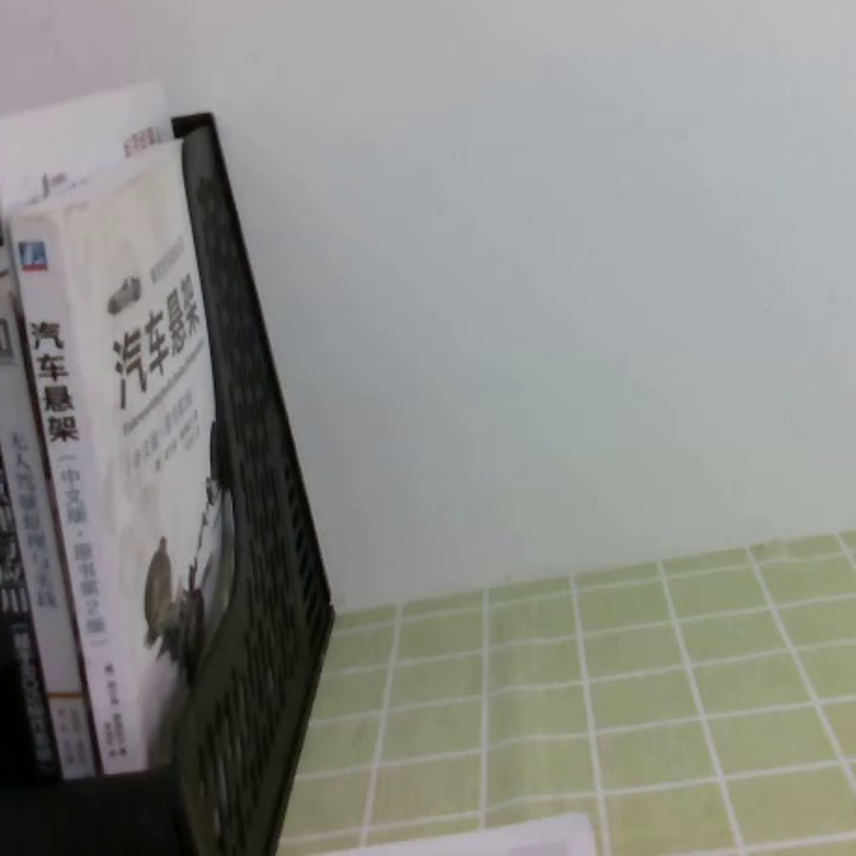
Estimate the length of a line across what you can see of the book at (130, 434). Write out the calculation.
True size ≈ 18.1 cm
Edges: (93, 175), (171, 715)
Size in pixels = √((171 − 93)² + (715 − 175)²) = 546 px
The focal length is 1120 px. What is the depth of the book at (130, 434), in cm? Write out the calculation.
Depth = focal length × true size ÷ size in pixels = 1120 × 18.1 ÷ 546 = 37.1 cm
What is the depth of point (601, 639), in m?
0.54
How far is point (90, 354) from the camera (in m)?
0.32
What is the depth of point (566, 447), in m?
0.57
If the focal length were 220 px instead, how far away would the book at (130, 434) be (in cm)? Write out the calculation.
Depth = focal length × true size ÷ size in pixels = 220 × 18.1 ÷ 546 = 7.3 cm
